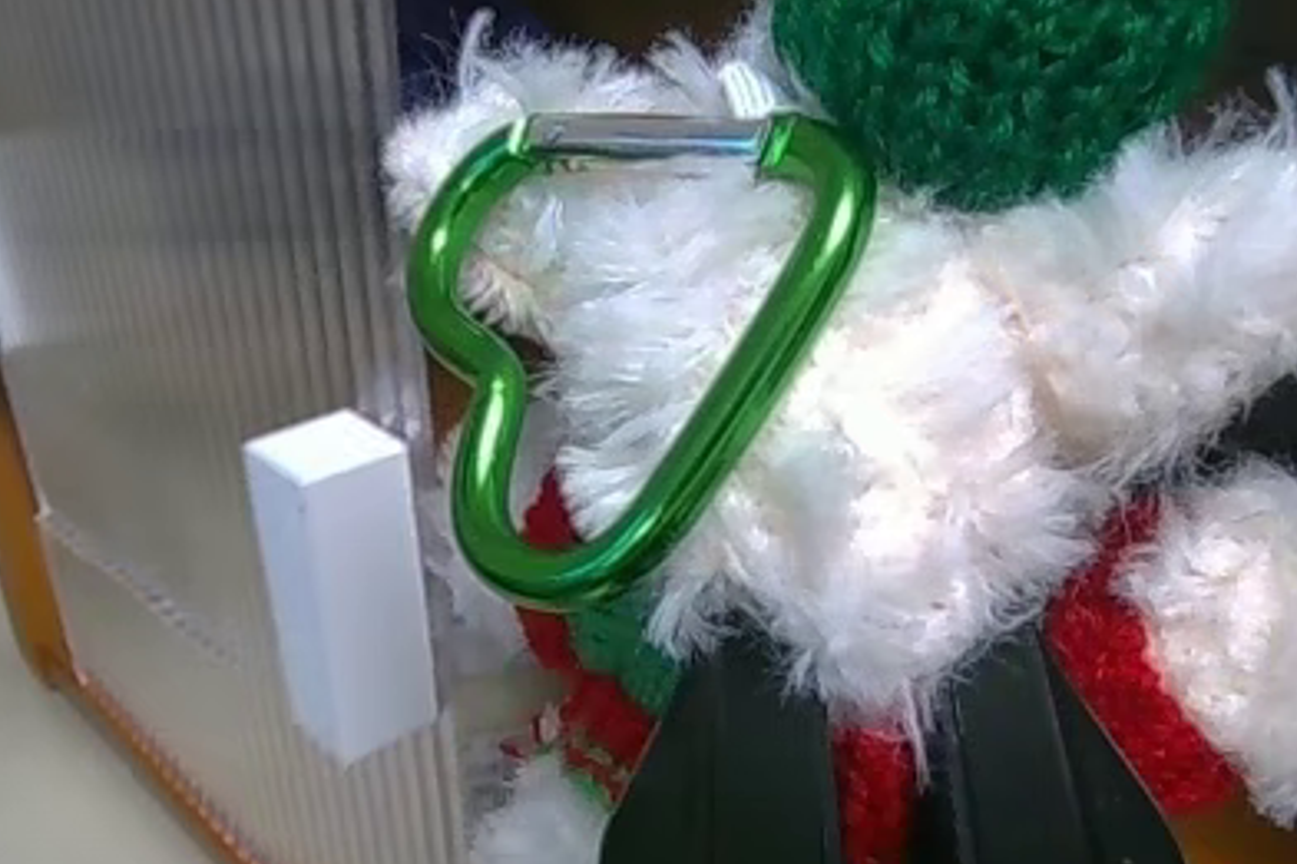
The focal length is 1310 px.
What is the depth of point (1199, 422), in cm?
9.5
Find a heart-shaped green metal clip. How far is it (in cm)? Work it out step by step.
Location: (792, 147)
Edges: (461, 540), (713, 120)
Size in pixels = √((713 − 461)² + (540 − 120)²) = 490 px
Real size ≈ 3.6 cm
Distance from the camera = focal length × real size ÷ size in pixels = 1310 × 3.6 ÷ 490 = 9.6 cm
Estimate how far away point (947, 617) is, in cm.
8.5
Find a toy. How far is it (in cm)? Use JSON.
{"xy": [1086, 276], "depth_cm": 9.2}
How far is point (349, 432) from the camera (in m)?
0.205
